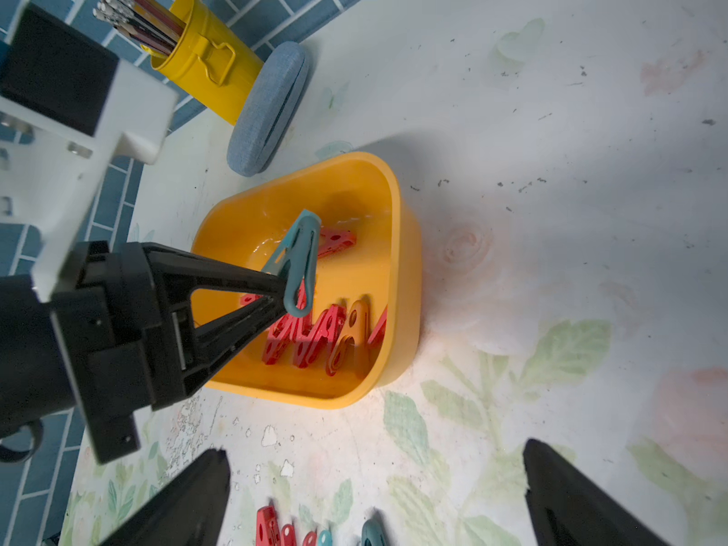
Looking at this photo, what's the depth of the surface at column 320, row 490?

The surface at column 320, row 490 sits about 25.1 centimetres away.

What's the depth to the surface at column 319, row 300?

Approximately 29.7 centimetres.

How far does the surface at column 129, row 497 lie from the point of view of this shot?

It's 40.7 centimetres away.

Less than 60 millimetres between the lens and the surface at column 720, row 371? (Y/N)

N

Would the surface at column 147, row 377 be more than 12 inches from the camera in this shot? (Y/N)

N

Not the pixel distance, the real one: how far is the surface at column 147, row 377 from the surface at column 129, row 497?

Just about 44.2 centimetres.

